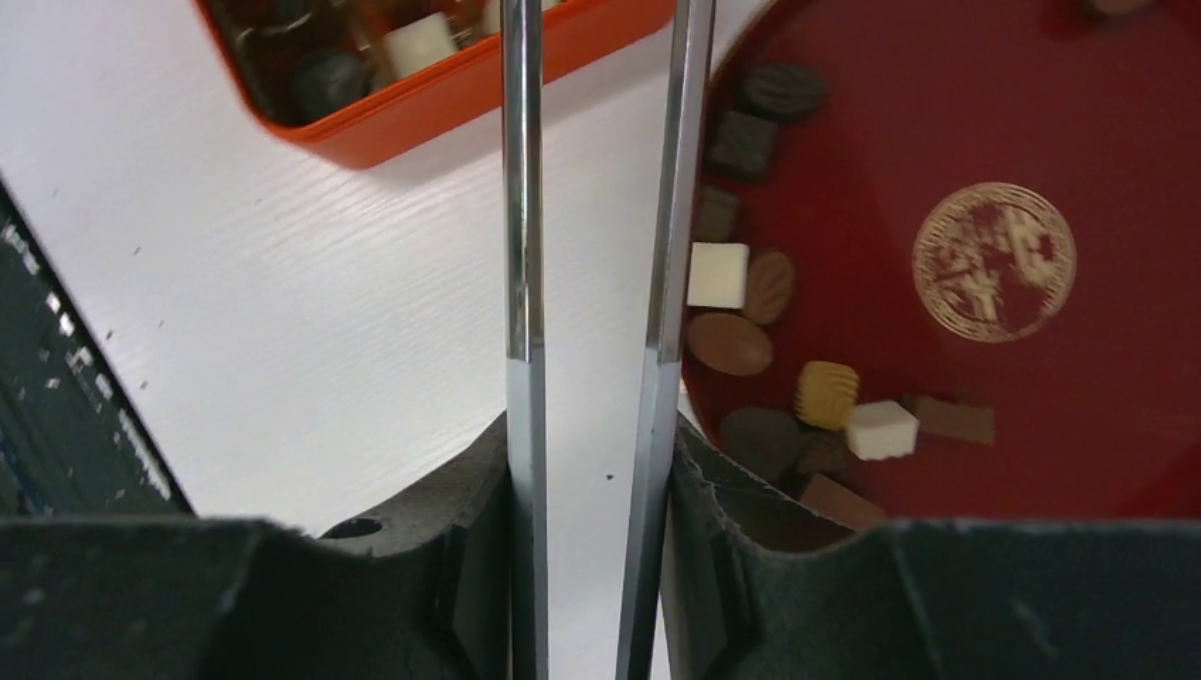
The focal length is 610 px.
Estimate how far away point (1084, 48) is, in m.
0.262
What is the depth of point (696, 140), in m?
0.096
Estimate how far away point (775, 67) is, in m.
0.254
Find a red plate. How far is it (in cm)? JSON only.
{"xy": [1007, 92], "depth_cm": 26.4}
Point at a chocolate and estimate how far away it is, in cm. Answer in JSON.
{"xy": [727, 340], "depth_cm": 26.1}
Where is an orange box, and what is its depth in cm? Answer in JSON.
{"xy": [444, 95], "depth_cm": 23.7}
